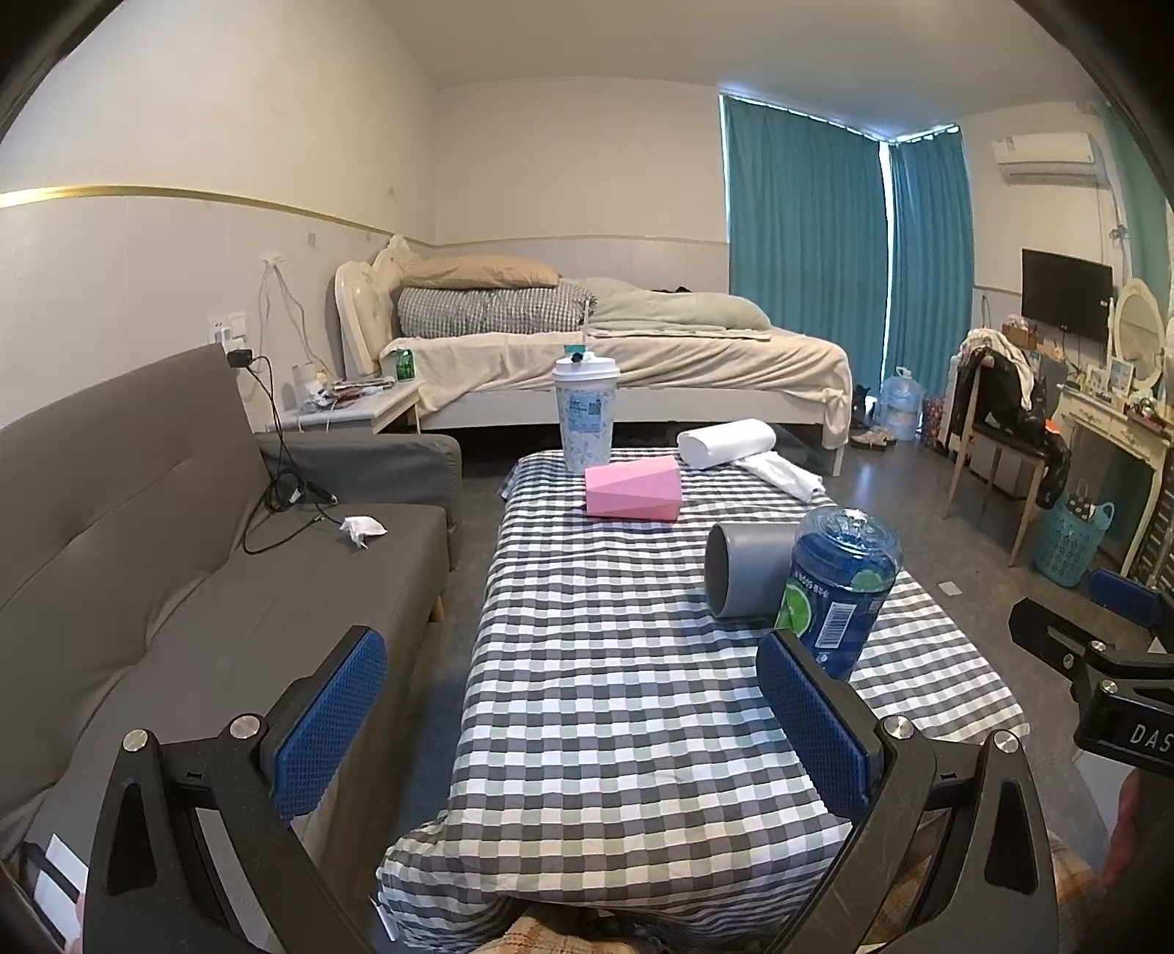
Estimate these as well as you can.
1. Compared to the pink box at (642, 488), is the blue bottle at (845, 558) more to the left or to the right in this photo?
Right
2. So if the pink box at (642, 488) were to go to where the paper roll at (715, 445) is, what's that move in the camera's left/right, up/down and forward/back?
123 mm right / 62 mm up / 135 mm forward
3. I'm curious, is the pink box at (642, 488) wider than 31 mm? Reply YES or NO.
YES
